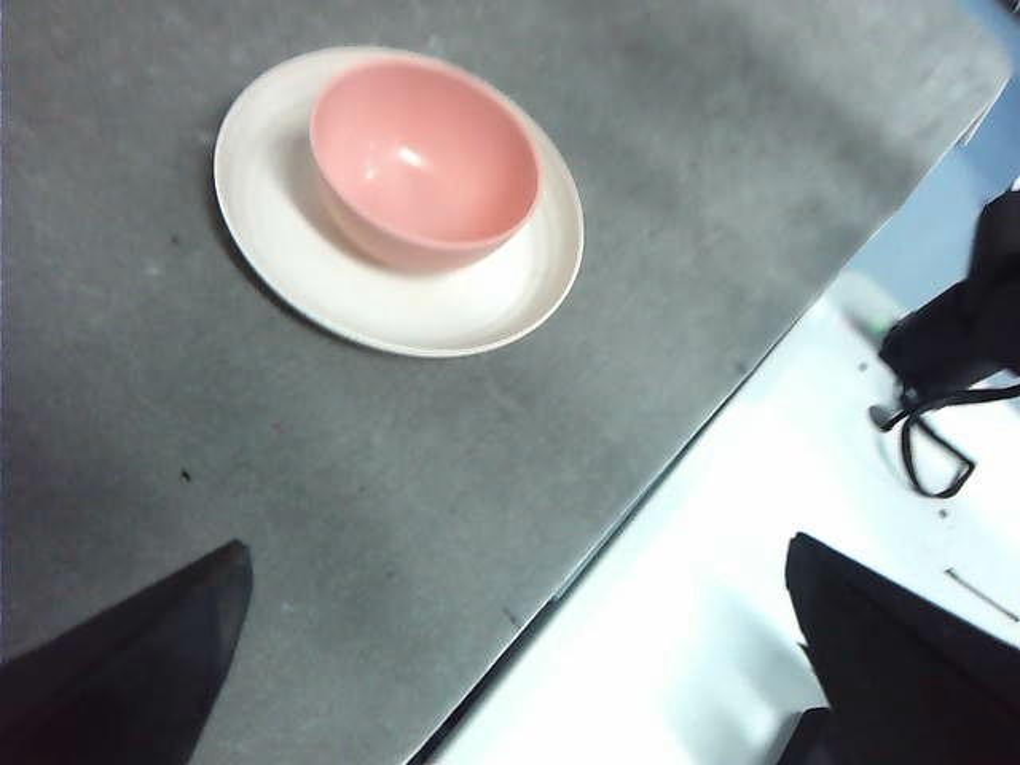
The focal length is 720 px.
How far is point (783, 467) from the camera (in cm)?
43.8
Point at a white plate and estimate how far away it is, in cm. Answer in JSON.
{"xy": [483, 306], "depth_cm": 40.8}
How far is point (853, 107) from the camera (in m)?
0.64
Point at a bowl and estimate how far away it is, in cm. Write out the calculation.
Pixel: (426, 160)
Edges: (399, 56), (454, 267)
Size in the image = sqrt((454 - 399)^2 + (267 - 56)^2) = 218 px
Real size: about 12.0 cm
Depth = focal length * real size / size in the image = 720 * 12.0 / 218 = 39.6 cm
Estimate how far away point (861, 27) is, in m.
0.71
